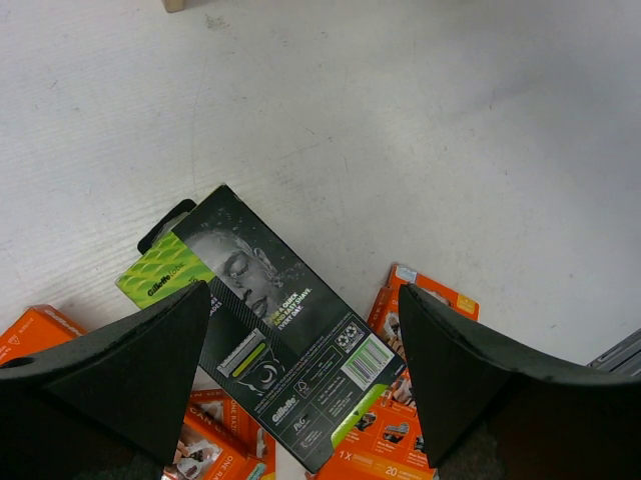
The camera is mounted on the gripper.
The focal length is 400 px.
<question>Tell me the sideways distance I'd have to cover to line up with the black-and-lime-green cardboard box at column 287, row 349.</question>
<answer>About 1.6cm left.</answer>
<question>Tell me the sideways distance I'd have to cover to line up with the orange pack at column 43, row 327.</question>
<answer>About 16.8cm left.</answer>
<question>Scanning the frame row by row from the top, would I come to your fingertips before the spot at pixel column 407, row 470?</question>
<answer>Yes.</answer>
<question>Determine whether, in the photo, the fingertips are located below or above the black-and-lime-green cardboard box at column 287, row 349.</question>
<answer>The fingertips appear above the black-and-lime-green cardboard box at column 287, row 349 in the photo.</answer>
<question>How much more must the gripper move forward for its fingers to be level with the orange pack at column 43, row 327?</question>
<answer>3.0cm or so.</answer>
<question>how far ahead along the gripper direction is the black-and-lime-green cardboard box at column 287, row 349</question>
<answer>2.9cm more.</answer>
